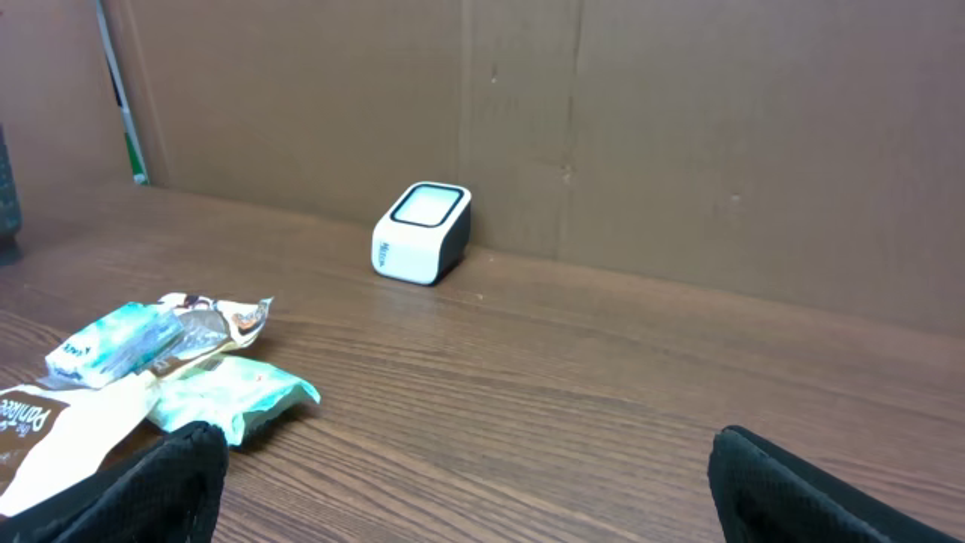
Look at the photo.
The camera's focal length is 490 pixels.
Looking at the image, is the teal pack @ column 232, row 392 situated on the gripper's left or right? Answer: Left.
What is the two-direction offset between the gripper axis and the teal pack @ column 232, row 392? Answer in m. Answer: Left: 0.175 metres and down: 0.152 metres.
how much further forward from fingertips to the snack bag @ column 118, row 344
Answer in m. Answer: 0.222 metres.
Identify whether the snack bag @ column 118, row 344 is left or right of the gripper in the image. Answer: Left.
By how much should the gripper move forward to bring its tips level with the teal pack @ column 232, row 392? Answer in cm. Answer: 20.4 centimetres.
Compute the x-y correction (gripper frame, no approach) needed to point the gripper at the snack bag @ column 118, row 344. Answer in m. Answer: Left: 0.261 metres and down: 0.123 metres.
